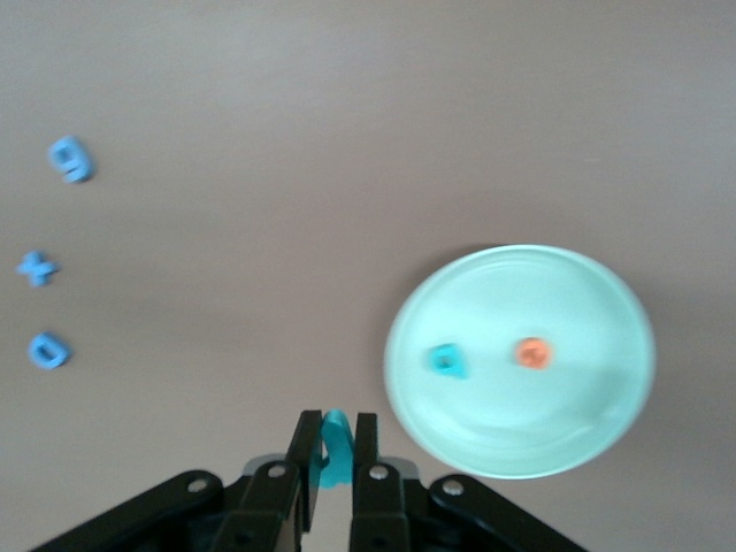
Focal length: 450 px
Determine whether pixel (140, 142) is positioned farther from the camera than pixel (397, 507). Yes.
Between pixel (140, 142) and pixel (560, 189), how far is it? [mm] 333
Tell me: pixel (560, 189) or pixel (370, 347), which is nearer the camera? pixel (560, 189)
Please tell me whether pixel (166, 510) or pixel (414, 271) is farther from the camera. pixel (414, 271)
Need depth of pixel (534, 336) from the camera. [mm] 358
